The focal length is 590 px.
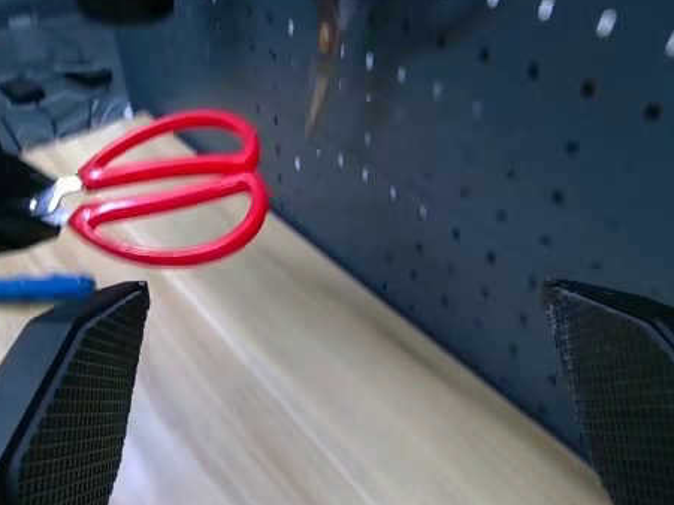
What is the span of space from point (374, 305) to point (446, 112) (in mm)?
148

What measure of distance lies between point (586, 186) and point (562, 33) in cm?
5.8

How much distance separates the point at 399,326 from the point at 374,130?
0.12 m

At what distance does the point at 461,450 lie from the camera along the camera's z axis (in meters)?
0.31

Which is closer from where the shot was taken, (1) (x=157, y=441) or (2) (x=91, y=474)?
(2) (x=91, y=474)

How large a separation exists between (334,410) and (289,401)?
26 mm

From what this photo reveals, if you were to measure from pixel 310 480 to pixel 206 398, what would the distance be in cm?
7.6

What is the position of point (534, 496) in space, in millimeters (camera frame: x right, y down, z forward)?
(93, 116, 288)

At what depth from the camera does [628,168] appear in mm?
216

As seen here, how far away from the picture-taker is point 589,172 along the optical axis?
0.23 meters

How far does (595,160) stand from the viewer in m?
0.23

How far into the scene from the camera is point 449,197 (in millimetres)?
302

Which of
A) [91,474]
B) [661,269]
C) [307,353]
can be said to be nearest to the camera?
[91,474]

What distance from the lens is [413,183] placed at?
1.050 feet

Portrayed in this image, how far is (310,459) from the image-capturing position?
0.985 ft

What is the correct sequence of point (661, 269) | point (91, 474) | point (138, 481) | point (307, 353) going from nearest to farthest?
point (91, 474)
point (661, 269)
point (138, 481)
point (307, 353)

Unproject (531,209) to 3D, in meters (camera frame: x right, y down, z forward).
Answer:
(0.084, -0.019, 0.261)

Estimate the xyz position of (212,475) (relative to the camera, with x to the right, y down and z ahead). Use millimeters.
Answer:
(-62, 112, 292)

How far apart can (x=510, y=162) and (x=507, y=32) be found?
55 millimetres

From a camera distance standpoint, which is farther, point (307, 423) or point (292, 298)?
point (292, 298)

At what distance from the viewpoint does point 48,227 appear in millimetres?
241

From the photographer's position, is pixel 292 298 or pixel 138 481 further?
pixel 292 298

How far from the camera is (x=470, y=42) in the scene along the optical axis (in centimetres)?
24.5
